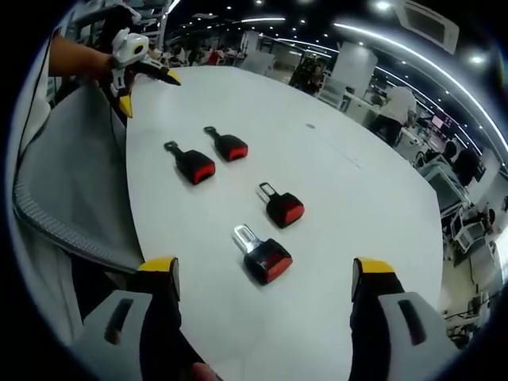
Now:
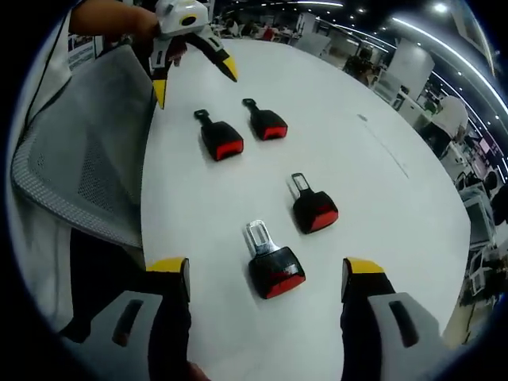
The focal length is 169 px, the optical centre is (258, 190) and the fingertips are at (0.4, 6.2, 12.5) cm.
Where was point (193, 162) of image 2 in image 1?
[174, 188]
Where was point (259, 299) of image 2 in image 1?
[259, 285]
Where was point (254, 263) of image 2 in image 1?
[248, 258]
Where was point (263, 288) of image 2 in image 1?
[261, 276]
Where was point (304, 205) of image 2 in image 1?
[275, 205]
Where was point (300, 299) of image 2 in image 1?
[292, 278]
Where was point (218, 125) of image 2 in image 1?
[189, 153]
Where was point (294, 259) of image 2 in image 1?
[280, 247]
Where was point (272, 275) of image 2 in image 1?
[265, 264]
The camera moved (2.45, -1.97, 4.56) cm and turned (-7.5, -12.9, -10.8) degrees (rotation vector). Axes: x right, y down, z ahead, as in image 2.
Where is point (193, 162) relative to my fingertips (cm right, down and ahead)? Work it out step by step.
Match in image 1: (174, 188)
Lens distortion: too large to triangulate
Estimated depth ≈ 25.3 cm
Right of the camera ≈ -10.4 cm
Down from the camera ≈ -4.4 cm
From the fingertips = (right, down, depth) - fingertips = (-10.4, -4.4, 25.3) - (0.4, 6.2, 12.5) = (-10.8, -10.6, 12.8) cm
Between the fingers? no
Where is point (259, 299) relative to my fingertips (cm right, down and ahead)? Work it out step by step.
Match in image 1: (259, 285)
Lens distortion: too large to triangulate
Estimated depth ≈ 15.9 cm
Right of the camera ≈ 0.1 cm
Down from the camera ≈ 12.2 cm
From the fingertips = (right, down, depth) - fingertips = (0.1, 12.2, 15.9) - (0.4, 6.2, 12.5) = (-0.3, 6.0, 3.4) cm
Between the fingers? no
